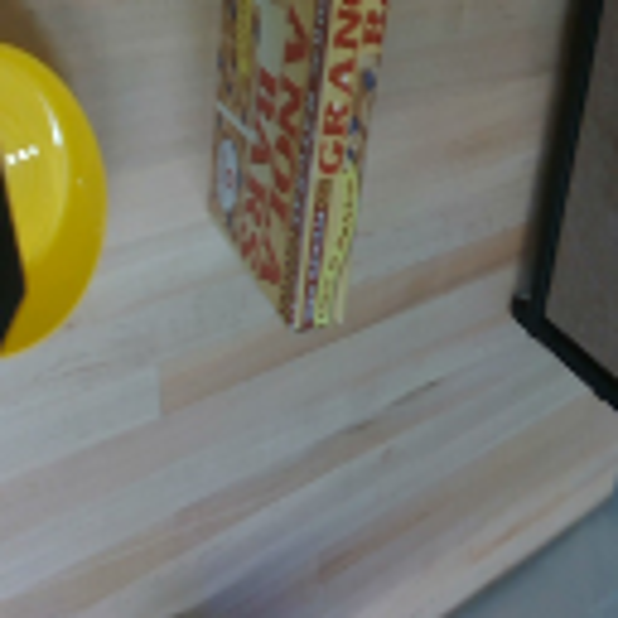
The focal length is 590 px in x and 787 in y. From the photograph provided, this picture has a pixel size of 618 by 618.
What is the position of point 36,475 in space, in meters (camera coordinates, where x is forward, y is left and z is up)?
(0.416, 0.189, -0.087)

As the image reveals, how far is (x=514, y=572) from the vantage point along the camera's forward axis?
0.825 metres

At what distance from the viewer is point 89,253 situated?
35.3cm

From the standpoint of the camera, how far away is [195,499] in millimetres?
496

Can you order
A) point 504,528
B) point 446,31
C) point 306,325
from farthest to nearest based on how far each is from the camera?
point 504,528
point 446,31
point 306,325

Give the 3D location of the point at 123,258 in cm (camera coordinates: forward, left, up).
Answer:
(39.7, 12.4, 2.5)

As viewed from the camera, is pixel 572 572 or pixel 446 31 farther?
pixel 572 572

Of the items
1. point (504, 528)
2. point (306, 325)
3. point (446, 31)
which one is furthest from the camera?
point (504, 528)

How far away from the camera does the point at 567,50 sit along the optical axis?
0.548 m

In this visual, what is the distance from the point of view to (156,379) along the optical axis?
0.440m

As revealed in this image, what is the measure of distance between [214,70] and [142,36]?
4.8 cm

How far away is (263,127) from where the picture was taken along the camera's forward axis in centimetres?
34.2

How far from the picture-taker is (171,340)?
17.15 inches

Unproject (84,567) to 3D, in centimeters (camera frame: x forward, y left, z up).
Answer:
(46.1, 17.3, -14.9)

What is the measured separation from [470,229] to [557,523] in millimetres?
448

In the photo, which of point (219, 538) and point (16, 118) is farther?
point (219, 538)

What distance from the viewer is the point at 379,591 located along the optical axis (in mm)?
676

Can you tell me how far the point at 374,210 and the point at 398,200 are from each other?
24mm

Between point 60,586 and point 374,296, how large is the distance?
0.304 m

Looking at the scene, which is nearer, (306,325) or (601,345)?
(306,325)

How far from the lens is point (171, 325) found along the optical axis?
432mm

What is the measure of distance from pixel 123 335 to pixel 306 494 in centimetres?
22.7

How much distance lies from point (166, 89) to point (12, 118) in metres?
0.089
